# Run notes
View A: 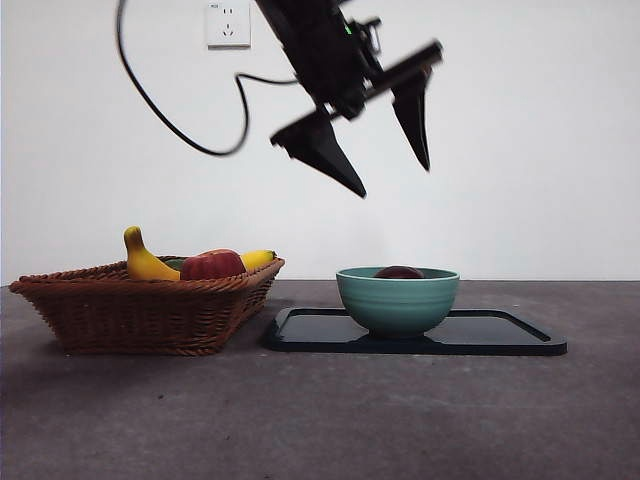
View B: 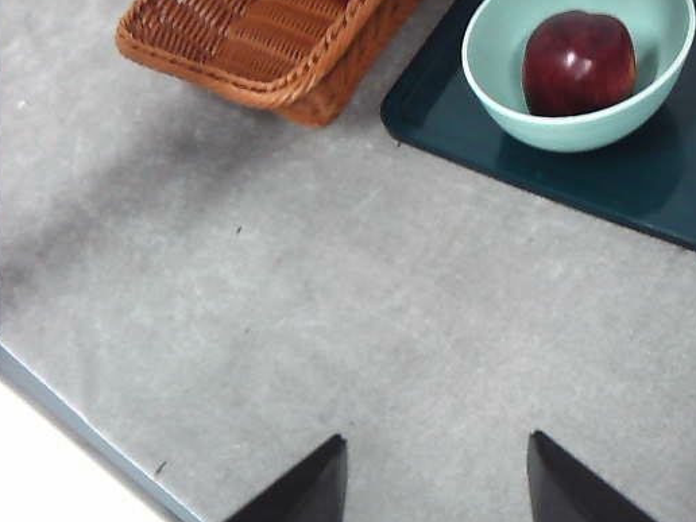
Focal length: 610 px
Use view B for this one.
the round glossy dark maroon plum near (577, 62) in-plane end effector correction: 7 centimetres right; 8 centimetres up
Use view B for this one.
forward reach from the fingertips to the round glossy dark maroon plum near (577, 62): 23 centimetres
